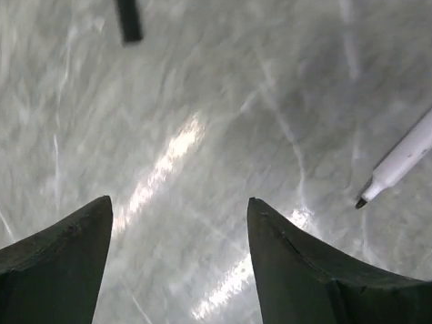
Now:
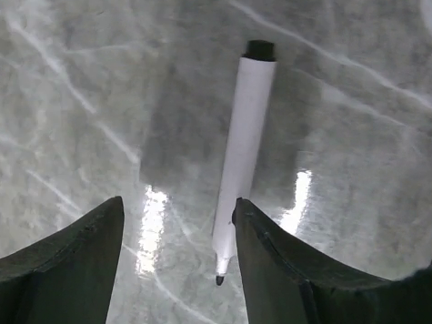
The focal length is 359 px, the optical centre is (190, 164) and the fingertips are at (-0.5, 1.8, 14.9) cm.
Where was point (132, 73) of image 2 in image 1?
[402, 6]
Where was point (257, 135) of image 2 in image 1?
out of view
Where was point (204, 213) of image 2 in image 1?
[380, 146]
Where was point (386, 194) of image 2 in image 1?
out of view
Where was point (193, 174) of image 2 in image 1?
[394, 109]
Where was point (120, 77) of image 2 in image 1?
[389, 5]
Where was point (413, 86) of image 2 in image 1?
out of view
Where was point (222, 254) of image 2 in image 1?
[381, 181]
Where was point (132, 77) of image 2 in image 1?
[398, 10]
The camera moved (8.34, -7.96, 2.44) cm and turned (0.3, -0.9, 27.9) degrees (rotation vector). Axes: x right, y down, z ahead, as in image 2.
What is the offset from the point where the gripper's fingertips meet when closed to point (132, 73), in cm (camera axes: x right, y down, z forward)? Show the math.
Same point in image 1: (402, 6)
Lens distortion: small
Corrected for the turn = (402, 6) rotated by (-0.3, 0.9, -27.9) degrees = (310, -75)
Disparity in x = 310 - 132 = 178 px
Pixels from centre = 310 - 190 = 120 px
Depth = (focal length * move right - pixels from centre * move ahead) / disparity = (359 * 8.34 - 120 * 2.44) / 178 = (2994.06 - 292.8) / 178 = 2701.26 / 178 = 15.2 cm
Right of the camera = (x - centre x) * depth / focal length = (132 - 190) * 15.2 / 359 = -2.5 cm
Down from the camera = (y - centre y) * depth / focal length = (73 - 164) * 15.2 / 359 = -3.9 cm
From the fingertips = (right, down, depth) - fingertips = (-2.5, -3.9, 15.2) - (-0.5, 1.8, 14.9) = (-2.0, -5.7, 0.3) cm
Is that point where the fingertips would close? no
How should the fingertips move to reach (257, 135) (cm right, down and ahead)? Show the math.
Same point in image 1: out of view, so can't triangulate
Depth by eye ~ 14.3 cm
Right of the camera = (x - centre x) * depth / focal length = (257 - 190) * 14.3 / 359 = 2.7 cm
Down from the camera = (y - centre y) * depth / focal length = (135 - 164) * 14.3 / 359 = -1.2 cm
From the fingertips = (right, down, depth) - fingertips = (2.7, -1.2, 14.3) - (-0.5, 1.8, 14.9) = (3.2, -3.0, -0.6) cm
Is that point where the fingertips would close? no
